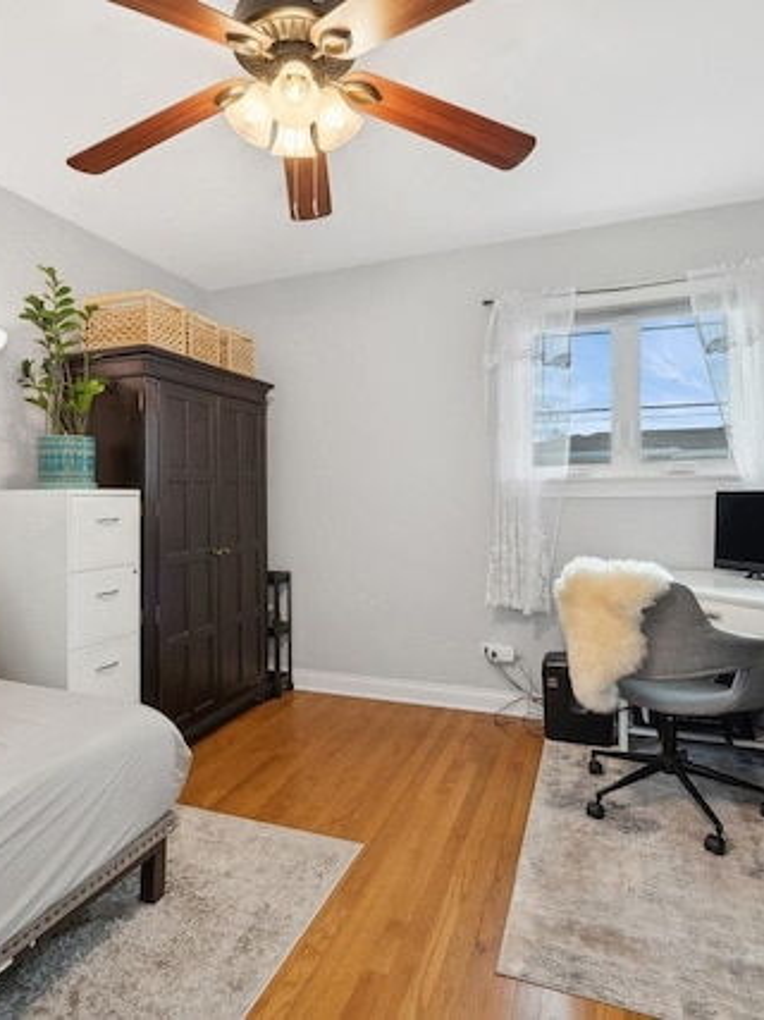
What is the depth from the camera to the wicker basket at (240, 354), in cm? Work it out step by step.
Edge pixels: (238, 329), (238, 373)
True size across the line of sight ~ 25.2 cm
Size in pixels = 373 - 329 = 44 px
Focal length ~ 590 px
Depth = focal length * true size / size in pixels = 590 * 25.2 / 44 = 337.9 cm
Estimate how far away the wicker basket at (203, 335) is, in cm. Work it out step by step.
Edge pixels: (189, 312), (222, 365)
True size across the line of sight ~ 33.2 cm
Size in pixels = sqrt((222 - 189)**2 + (365 - 312)**2) = 62 px
Depth = focal length * true size / size in pixels = 590 * 33.2 / 62 = 315.9 cm
